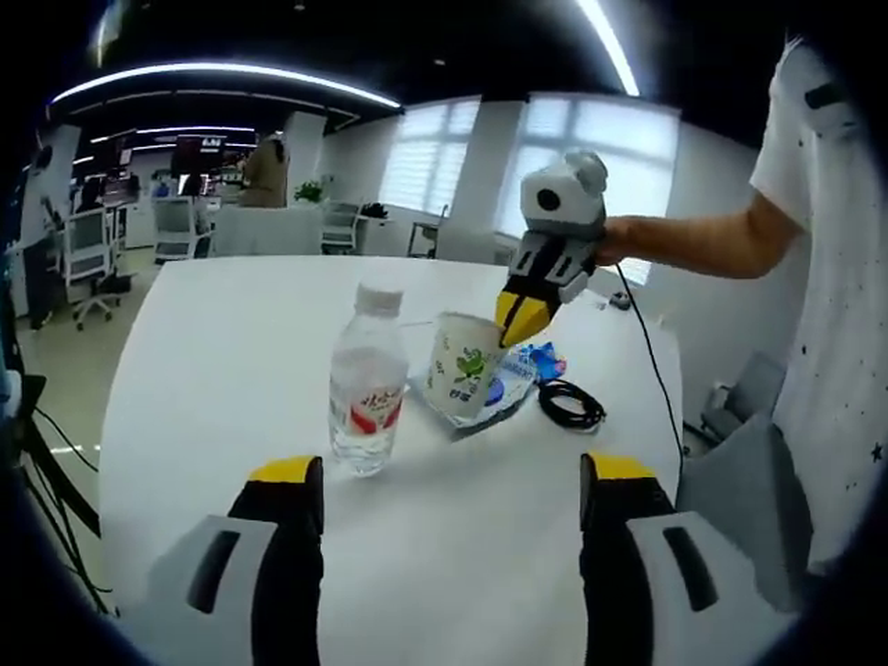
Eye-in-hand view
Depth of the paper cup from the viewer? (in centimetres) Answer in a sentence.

I'd say 23.2 cm.

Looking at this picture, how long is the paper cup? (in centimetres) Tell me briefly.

About 8.3 cm.

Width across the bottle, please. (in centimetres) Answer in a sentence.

It's about 5.7 cm across.

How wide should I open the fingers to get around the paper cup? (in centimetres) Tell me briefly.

Looks like 5.3 cm.

